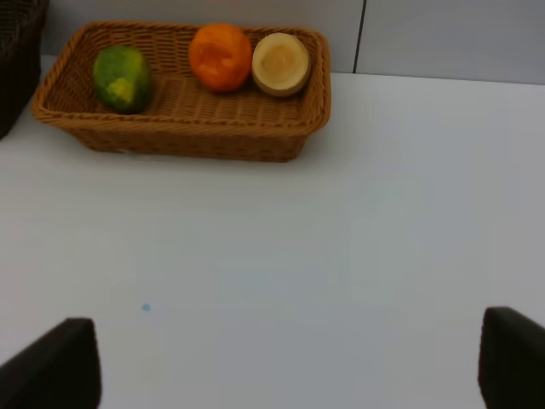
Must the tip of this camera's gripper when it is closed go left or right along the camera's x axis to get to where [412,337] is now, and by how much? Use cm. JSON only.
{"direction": "right", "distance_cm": 10.6}

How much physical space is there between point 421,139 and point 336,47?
16.1cm

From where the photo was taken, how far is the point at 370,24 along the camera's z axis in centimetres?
60.0

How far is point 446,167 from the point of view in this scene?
1.752 ft

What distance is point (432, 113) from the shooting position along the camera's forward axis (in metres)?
0.593

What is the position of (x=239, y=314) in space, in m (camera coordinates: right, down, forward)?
(-0.027, 0.087, 0.419)

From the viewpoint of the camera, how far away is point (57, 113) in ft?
1.608

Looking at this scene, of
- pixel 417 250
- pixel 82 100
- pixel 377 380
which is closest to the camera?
pixel 377 380

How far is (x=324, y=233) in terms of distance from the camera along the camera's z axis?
18.74 inches

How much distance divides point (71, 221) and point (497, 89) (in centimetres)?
50.5

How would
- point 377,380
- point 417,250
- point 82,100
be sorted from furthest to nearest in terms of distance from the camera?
point 82,100, point 417,250, point 377,380

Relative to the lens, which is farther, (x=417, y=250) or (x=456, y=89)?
(x=456, y=89)

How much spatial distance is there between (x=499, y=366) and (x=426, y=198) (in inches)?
16.22

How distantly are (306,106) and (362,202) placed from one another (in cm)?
13.0

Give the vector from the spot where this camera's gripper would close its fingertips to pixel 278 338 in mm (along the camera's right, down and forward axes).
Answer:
(1, 72, 285)

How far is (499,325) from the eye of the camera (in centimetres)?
10.9

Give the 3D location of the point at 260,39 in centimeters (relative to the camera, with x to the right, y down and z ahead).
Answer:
(-1.4, -19.8, 60.4)

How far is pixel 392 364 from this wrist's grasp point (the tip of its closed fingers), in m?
0.297

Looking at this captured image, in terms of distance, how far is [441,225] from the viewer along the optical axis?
0.482 metres

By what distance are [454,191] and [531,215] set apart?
0.237 ft

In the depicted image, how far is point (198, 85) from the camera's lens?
2.049 feet

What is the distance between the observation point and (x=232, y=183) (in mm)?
520

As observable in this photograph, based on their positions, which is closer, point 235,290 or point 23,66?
point 235,290

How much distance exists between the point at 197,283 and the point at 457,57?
41.6 cm

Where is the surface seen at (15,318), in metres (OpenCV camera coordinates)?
(-0.207, 0.088, 0.419)

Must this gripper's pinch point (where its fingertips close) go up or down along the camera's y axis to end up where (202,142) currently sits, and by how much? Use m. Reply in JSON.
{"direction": "up", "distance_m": 0.097}

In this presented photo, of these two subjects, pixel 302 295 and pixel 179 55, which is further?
pixel 179 55
